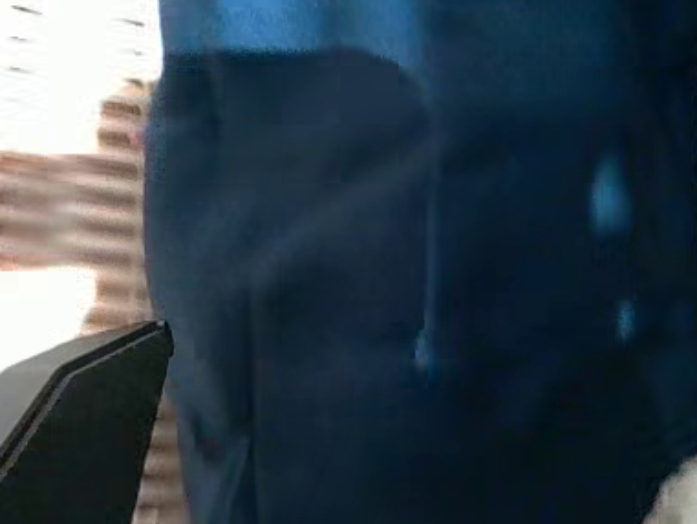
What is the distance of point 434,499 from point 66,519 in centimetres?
5.9

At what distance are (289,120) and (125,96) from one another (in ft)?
0.093

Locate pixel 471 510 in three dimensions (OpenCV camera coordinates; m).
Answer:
(0.021, 0.042, 0.118)

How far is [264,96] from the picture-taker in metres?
0.121

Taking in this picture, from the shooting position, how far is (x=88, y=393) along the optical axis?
0.085 metres

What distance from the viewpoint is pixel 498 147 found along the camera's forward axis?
0.116m

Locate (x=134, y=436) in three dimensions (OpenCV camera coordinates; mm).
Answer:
(-28, 23, 95)

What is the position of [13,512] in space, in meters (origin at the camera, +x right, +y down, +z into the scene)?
(-0.033, 0.025, 0.071)

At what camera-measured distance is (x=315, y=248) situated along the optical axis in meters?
0.115

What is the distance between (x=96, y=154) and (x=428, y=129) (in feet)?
0.182

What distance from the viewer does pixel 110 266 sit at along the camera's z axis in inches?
4.83

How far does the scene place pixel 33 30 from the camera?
0.118m

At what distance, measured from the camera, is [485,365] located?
0.385 feet

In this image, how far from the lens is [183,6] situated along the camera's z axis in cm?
12.3

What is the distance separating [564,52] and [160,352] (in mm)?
81

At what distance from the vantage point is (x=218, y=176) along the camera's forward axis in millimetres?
122

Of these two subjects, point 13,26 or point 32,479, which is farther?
point 13,26

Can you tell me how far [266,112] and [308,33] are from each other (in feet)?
0.048

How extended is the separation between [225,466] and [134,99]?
0.209 feet

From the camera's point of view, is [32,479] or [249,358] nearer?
[32,479]
